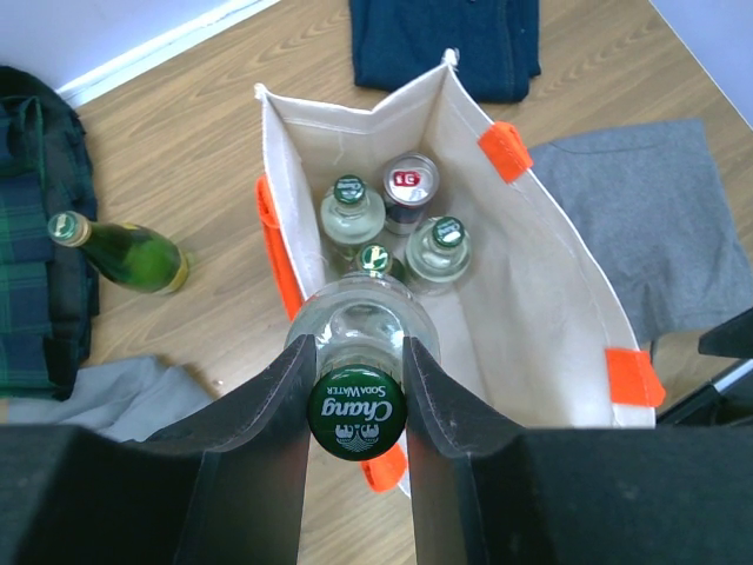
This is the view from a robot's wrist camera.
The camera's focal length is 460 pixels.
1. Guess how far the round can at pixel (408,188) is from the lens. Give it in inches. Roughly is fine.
roughly 17 inches
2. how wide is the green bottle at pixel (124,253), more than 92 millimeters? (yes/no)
no
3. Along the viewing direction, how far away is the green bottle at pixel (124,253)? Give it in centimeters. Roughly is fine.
roughly 43 centimeters
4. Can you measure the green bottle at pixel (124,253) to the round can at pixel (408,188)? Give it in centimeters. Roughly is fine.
roughly 27 centimeters
